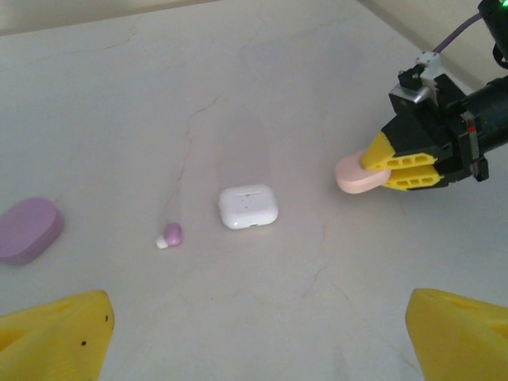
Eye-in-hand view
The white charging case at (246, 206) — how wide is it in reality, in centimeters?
approx. 5.7 cm
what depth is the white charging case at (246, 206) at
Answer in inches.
approx. 12.2 in
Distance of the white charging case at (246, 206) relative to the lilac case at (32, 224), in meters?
approx. 0.187 m
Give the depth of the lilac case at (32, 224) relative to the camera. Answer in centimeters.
approx. 26.3 cm
